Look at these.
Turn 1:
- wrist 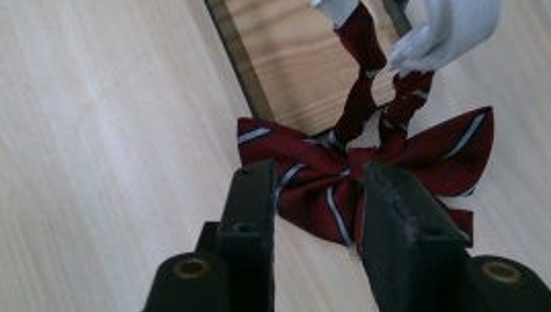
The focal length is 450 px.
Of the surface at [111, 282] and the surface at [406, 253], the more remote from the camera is the surface at [111, 282].
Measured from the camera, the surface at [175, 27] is 281 mm away.
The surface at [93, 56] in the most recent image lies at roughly 283 mm from the camera.
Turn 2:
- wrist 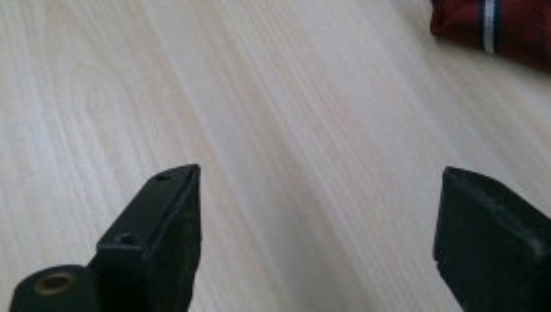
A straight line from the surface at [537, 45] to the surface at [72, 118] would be 187 mm long.
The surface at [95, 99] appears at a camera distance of 189 mm.
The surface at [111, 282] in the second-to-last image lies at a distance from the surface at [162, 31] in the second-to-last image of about 158 mm.
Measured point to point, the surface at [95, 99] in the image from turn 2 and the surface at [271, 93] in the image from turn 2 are 75 mm apart.
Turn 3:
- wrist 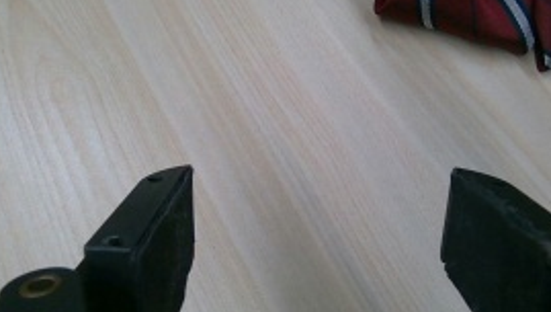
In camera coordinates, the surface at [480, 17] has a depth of 181 mm.
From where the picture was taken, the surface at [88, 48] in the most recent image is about 202 mm away.
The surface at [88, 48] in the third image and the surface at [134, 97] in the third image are 34 mm apart.
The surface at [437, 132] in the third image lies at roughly 183 mm from the camera.
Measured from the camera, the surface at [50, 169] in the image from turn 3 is 186 mm away.
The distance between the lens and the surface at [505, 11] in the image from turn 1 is 268 mm.
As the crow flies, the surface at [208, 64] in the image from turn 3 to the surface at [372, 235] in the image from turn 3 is 101 mm.
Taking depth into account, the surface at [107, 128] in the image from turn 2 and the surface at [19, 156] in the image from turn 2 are 38 mm apart.
